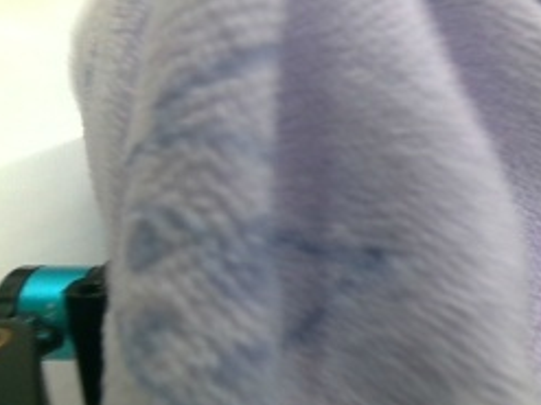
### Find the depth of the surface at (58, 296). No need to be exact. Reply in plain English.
About 4 inches from the camera.

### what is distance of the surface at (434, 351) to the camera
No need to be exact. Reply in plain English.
2 inches.

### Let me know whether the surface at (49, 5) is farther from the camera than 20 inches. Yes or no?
No

